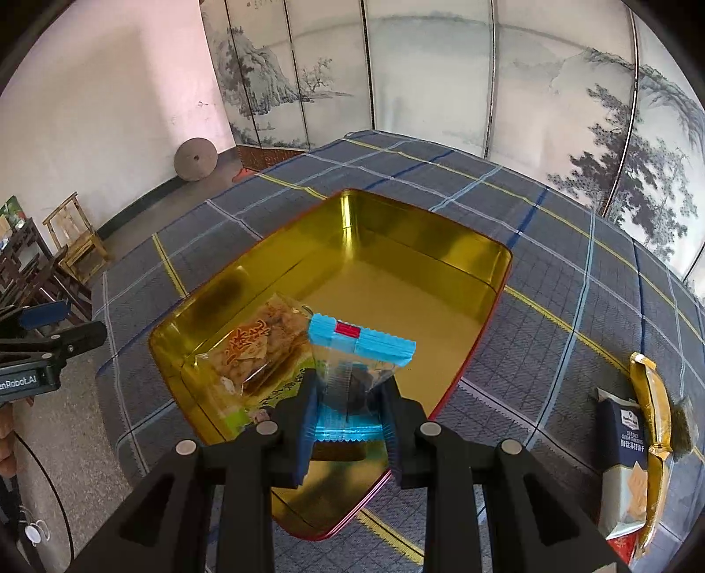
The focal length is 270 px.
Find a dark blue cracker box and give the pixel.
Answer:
(626, 454)

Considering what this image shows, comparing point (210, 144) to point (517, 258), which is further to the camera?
point (210, 144)

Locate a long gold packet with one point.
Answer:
(650, 397)

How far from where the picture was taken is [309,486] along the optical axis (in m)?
0.136

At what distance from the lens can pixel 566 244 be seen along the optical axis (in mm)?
260

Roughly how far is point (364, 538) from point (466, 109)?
3.644 ft

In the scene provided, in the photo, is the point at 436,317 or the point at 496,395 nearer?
the point at 496,395

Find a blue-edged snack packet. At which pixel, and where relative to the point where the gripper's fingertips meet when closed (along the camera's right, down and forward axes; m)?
(359, 353), offset (0.003, -0.019, -0.034)

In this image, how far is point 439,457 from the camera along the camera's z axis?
6.2 centimetres

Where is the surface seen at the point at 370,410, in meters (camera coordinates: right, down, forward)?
(0.010, 0.044, 0.107)

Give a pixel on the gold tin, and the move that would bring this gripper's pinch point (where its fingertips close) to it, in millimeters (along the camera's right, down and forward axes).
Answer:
(441,247), offset (84, -89, 103)

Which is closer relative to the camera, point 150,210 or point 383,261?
point 383,261

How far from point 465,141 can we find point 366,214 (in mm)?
869

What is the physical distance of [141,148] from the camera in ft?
5.639

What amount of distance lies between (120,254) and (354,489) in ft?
7.978

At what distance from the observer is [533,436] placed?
136 millimetres

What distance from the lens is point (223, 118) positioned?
7.128 feet

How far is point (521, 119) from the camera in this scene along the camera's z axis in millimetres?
600

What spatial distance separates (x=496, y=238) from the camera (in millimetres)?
270

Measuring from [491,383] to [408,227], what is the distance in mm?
156

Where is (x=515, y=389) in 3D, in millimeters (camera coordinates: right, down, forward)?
(121, 60, 161)
